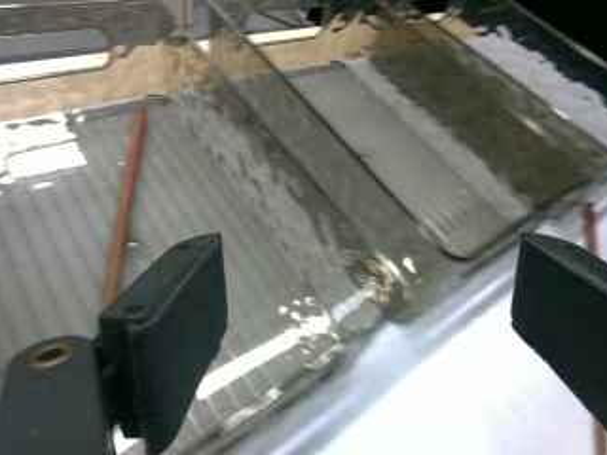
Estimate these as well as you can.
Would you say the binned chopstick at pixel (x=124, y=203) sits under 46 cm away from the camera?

yes

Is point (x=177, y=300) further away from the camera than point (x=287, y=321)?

no

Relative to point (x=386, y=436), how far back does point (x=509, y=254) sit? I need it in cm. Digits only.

9.6

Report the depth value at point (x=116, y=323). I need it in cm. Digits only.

6.6

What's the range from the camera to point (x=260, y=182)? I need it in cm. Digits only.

25.2

